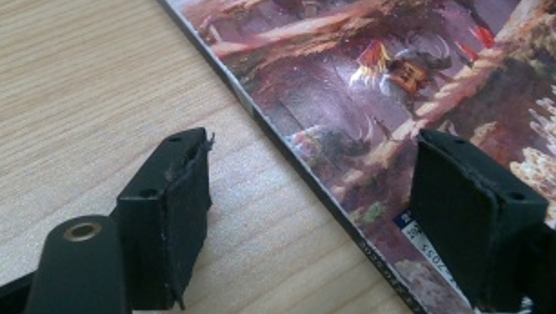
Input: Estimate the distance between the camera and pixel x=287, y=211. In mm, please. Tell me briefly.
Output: 110 millimetres, roughly.
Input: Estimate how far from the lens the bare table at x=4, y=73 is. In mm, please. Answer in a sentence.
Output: It's roughly 120 millimetres from the lens.
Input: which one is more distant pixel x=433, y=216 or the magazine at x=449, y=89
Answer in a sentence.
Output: The magazine at x=449, y=89 is more distant.
